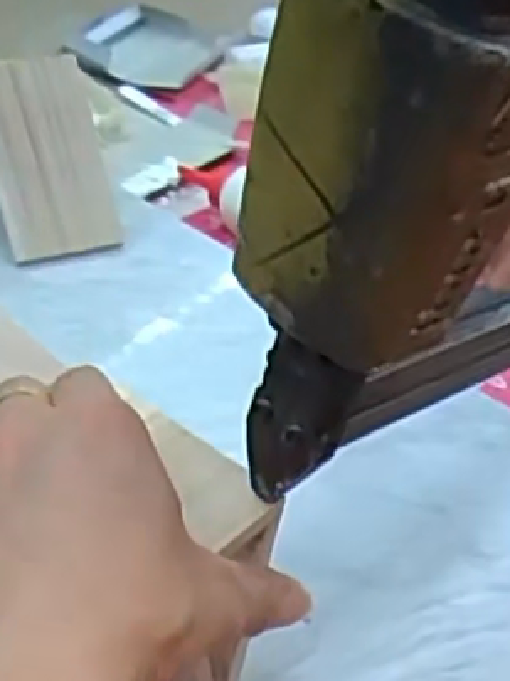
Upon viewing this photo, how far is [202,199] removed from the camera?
0.79 m

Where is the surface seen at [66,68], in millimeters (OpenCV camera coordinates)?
(-122, -174, 691)

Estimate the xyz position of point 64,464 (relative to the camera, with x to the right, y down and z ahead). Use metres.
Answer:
(-0.051, 0.034, 0.279)

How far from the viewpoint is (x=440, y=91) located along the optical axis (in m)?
0.22

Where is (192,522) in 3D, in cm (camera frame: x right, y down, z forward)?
(-1.9, 5.6, 32.2)

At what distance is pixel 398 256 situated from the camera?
24.6cm

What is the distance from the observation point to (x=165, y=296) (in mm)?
643

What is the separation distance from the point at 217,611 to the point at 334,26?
14.4 centimetres

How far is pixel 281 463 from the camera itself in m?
0.31

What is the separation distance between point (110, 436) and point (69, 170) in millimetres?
416

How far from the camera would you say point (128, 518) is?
27.1 centimetres

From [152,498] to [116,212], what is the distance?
17.97 inches

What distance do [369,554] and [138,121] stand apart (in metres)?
0.50

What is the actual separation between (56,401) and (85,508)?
0.06m

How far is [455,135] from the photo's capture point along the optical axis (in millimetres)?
227

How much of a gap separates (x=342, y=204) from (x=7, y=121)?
0.46 m

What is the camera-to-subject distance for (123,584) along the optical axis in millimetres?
249

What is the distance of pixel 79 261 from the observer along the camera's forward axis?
0.66 m
